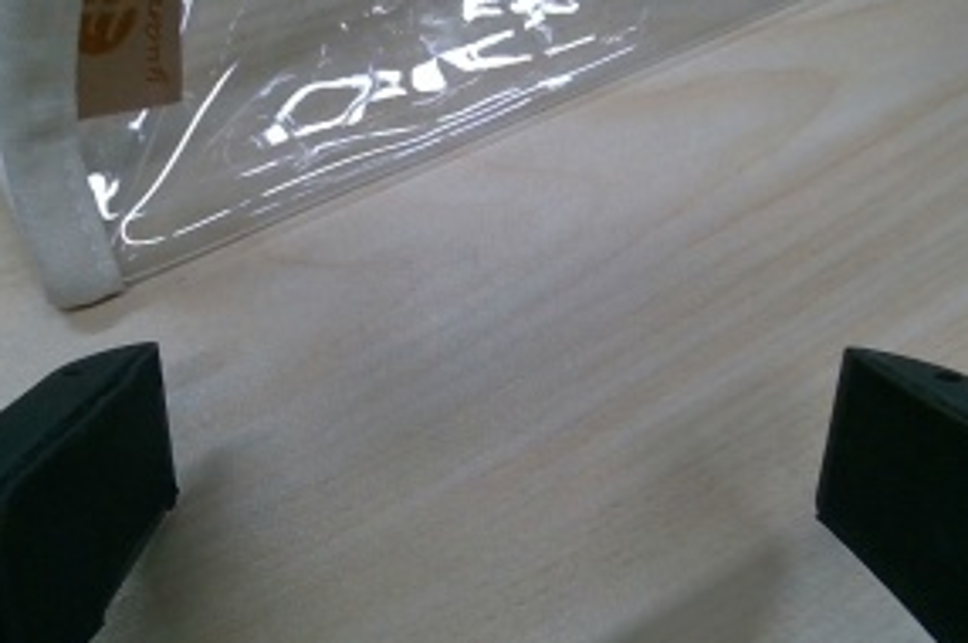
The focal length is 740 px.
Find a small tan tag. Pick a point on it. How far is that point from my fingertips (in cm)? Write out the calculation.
Where the fingertips would meet: at (492, 390), depth: about 11.4 cm
Small tan tag: at (126, 49), depth: about 10.2 cm
Ahead = object depth - fingertip depth = 10.2 - 11.4 = -1.2 cm
Right of the fingertips: about -5.2 cm
Down from the fingertips: about -4.8 cm
Straight-line distance = sqrt(ahead^2 + right^2 + down^2) = sqrt((-1.2)^2 + (-5.2)^2 + (-4.8)^2) = 7.2 cm
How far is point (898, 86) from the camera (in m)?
0.148
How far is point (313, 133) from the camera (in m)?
0.136
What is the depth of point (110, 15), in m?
0.096
